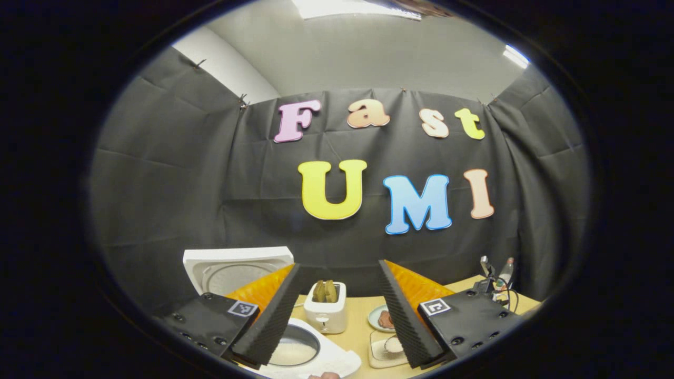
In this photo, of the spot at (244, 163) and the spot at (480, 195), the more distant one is the spot at (244, 163).
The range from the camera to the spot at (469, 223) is 28 inches.
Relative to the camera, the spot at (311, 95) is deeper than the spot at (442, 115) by 6 inches.
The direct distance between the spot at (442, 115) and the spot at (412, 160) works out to 19 inches.
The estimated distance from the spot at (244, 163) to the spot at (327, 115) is 25 inches.
